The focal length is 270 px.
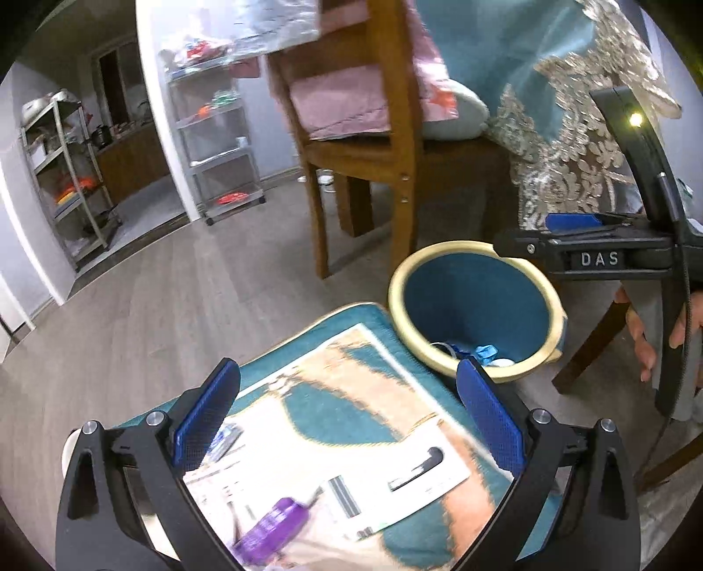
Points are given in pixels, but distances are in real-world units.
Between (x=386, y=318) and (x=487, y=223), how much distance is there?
1.570 ft

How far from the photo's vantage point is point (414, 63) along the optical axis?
0.257m

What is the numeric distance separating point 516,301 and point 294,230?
877mm

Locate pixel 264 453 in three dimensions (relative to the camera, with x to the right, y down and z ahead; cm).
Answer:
(-9.4, 18.6, 25.1)

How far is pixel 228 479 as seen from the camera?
0.224 metres

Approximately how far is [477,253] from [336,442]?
369 mm

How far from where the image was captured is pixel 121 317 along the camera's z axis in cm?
80.4

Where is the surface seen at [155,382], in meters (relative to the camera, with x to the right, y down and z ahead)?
(-0.539, 0.267, 0.580)

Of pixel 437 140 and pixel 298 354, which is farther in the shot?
pixel 437 140

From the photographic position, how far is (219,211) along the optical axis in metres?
1.264

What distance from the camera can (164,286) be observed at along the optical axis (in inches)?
35.83

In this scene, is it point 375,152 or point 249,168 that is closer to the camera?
point 375,152

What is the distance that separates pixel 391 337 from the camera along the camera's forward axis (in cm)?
34.3

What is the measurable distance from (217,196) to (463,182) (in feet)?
4.309

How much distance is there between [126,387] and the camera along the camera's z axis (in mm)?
566

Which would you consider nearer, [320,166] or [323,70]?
[323,70]

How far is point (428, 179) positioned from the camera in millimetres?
398

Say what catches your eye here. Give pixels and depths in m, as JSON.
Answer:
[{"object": "white leaflet", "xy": [382, 479], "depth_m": 0.205}, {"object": "teal patterned mat", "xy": [352, 409], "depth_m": 0.283}]
